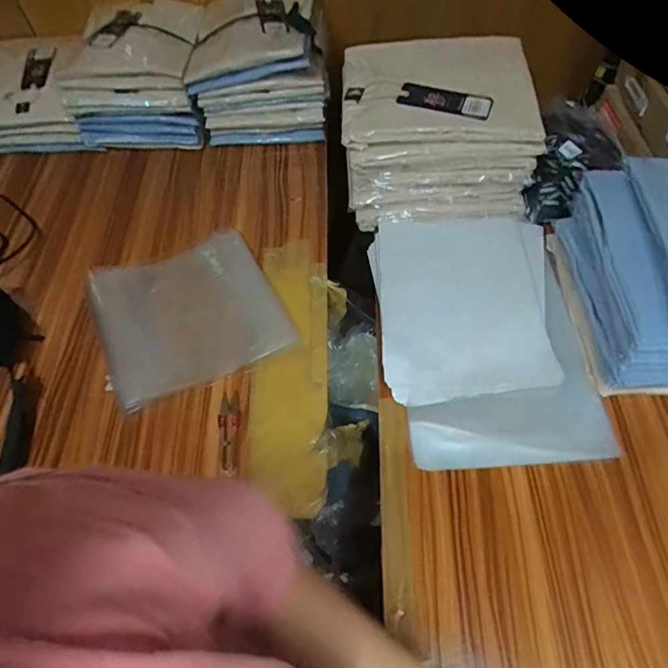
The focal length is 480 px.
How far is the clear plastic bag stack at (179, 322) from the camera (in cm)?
67.9
